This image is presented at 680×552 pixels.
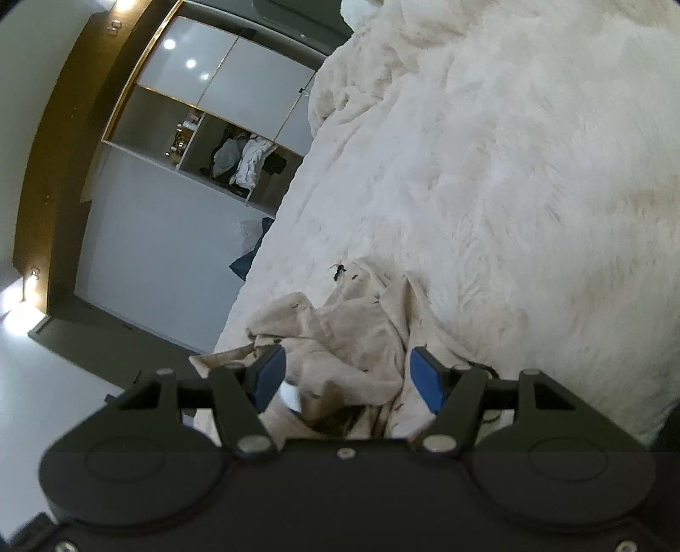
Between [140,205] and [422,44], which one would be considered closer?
[422,44]

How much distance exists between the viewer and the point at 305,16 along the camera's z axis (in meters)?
1.010

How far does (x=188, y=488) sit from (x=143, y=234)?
9.950ft

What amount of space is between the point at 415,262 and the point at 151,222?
9.343ft

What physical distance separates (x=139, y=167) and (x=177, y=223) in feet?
2.111

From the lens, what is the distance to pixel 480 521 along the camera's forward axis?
0.122ft

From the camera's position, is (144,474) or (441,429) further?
(441,429)

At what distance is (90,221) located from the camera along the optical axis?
223.9 centimetres

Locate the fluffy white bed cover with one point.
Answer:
(510, 170)

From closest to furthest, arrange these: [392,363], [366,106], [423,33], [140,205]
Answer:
[392,363], [423,33], [366,106], [140,205]

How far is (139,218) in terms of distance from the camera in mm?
2340

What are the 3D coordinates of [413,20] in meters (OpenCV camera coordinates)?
(0.129, -0.527, 0.451)

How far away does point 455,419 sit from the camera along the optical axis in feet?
0.219

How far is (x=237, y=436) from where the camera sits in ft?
0.194

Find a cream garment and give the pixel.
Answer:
(340, 336)

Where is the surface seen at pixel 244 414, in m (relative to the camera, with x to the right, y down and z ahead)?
(-0.025, 0.031, 0.068)

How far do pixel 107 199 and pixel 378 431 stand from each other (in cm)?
316.2

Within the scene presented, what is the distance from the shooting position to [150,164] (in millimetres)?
2172

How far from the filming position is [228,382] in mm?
85
